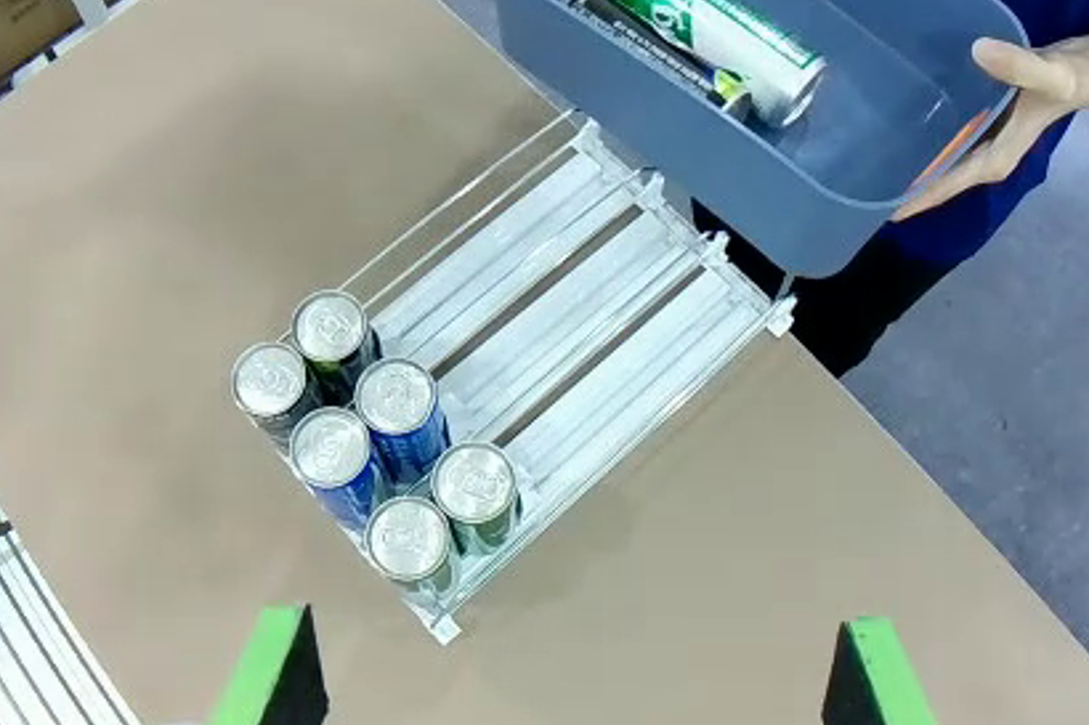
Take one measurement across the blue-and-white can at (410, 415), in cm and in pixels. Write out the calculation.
True span ~ 4.7 cm
Edge pixels: (369, 434), (437, 404)
Apparent span = sqrt((437 - 369)**2 + (434 - 404)**2) = 74 px
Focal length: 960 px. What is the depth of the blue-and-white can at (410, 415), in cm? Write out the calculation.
Distance from the camera = focal length * true span / apparent span = 960 * 4.7 / 74 = 61.0 cm
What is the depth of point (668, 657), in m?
0.684
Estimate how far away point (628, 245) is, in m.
0.790
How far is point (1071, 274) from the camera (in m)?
1.844
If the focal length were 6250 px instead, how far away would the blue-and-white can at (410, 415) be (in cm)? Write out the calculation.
Distance from the camera = focal length * true span / apparent span = 6250 * 4.7 / 74 = 397.0 cm
